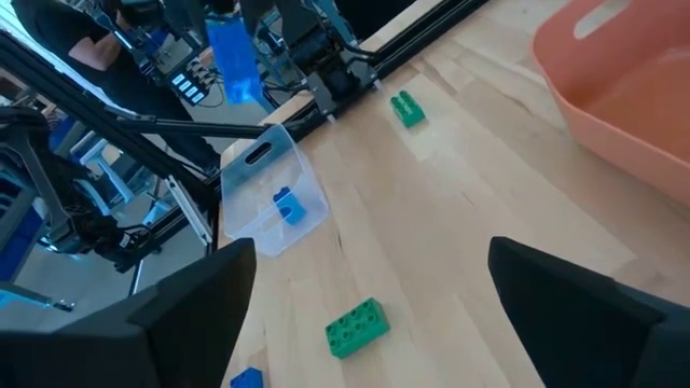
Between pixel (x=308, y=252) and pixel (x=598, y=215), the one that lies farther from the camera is pixel (x=308, y=252).
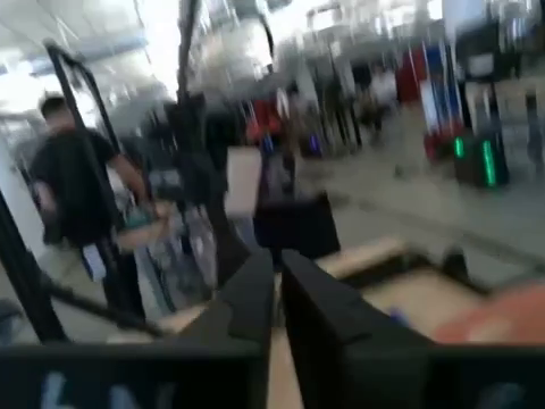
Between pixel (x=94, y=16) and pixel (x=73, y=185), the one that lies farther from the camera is pixel (x=94, y=16).
